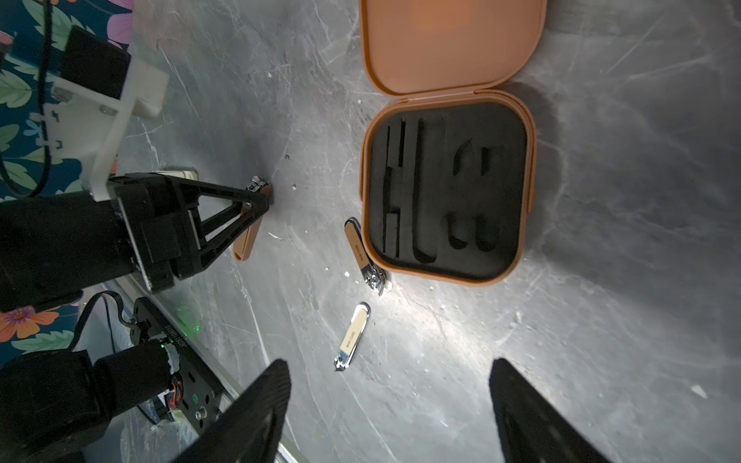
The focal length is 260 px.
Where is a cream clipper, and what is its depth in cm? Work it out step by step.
Pixel: (352, 335)
Endpoints: (338, 370), (366, 303)
Apparent size = √((366 − 338)² + (370 − 303)²) = 73 px
Real size ≈ 5.9 cm
Distance = focal length × real size ÷ apparent size = 260 × 5.9 ÷ 73 = 21.0 cm
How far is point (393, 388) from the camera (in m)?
0.20
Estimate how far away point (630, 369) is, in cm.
13.9
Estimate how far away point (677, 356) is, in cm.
13.1
